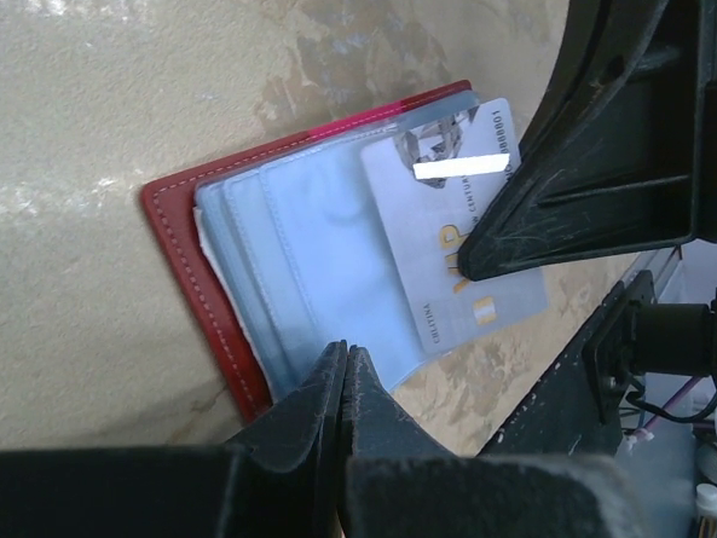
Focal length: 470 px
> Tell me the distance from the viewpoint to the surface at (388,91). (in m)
roughly 0.205 m
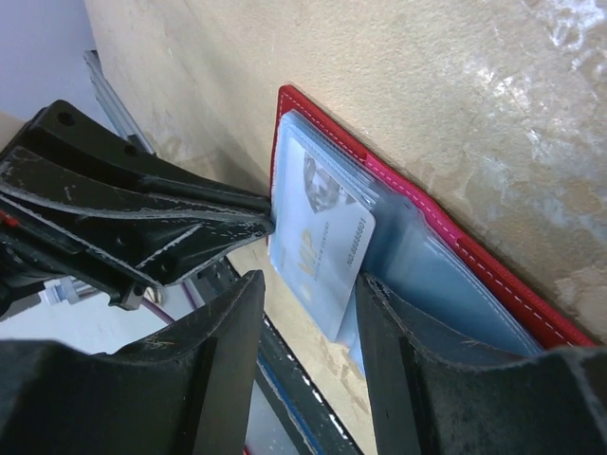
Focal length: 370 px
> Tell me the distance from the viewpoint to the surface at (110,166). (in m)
roughly 0.182 m
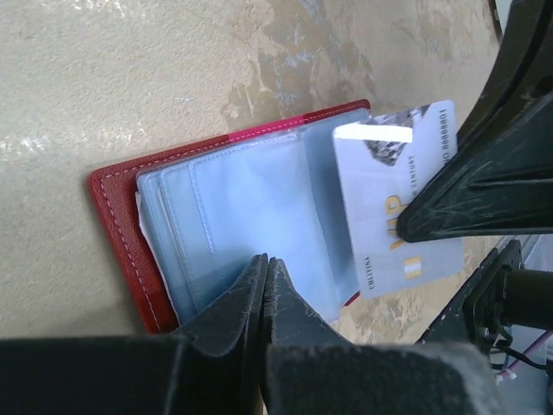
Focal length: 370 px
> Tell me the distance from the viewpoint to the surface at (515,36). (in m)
roughly 0.161 m
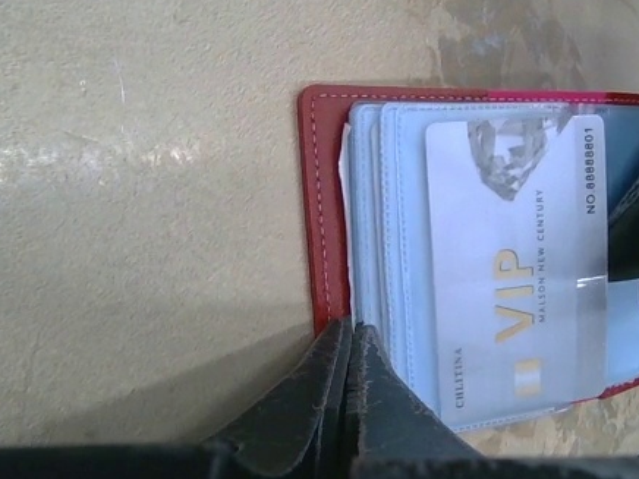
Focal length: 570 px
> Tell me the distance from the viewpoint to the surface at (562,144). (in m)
roughly 0.154 m
